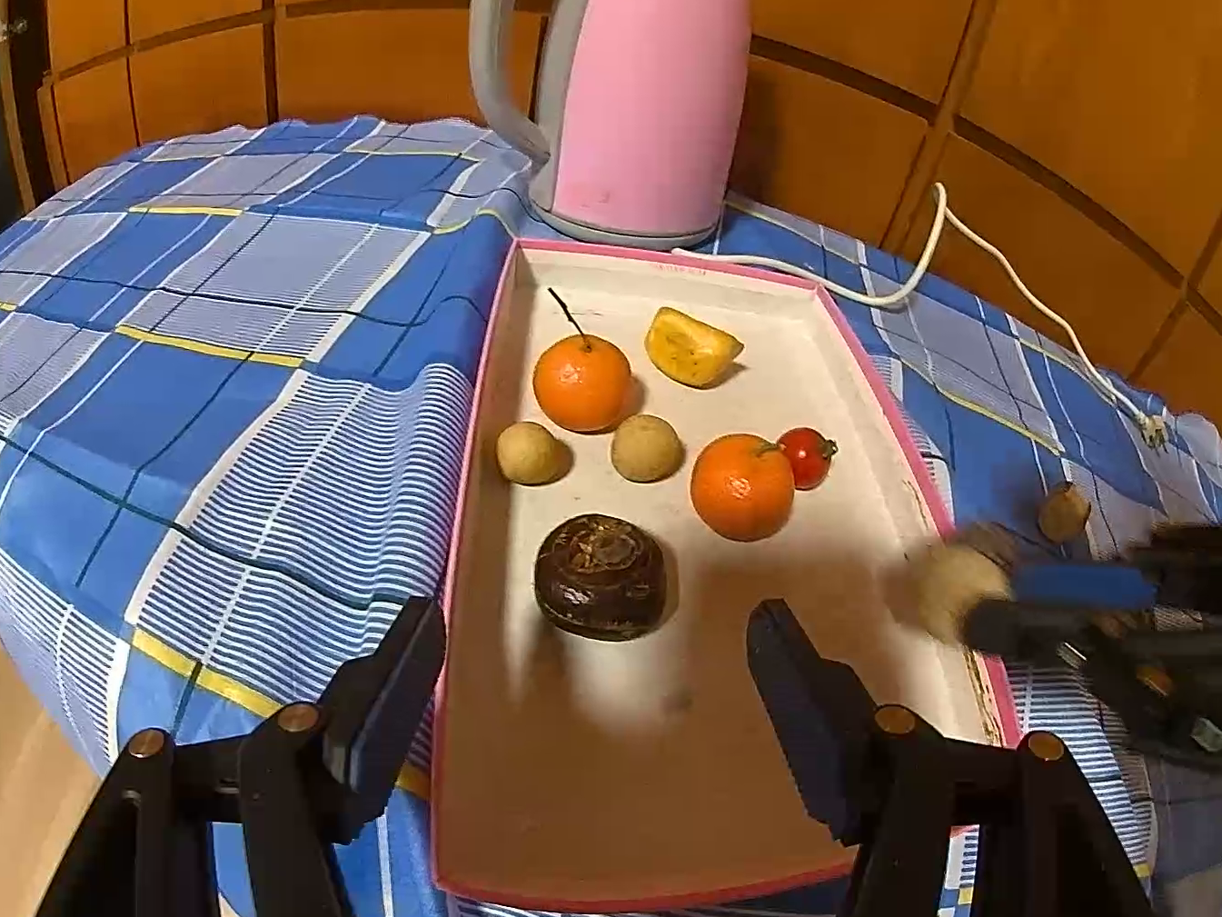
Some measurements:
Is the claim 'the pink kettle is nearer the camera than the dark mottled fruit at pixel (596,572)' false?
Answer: yes
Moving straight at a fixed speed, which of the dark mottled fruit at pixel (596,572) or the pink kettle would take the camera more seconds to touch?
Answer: the pink kettle
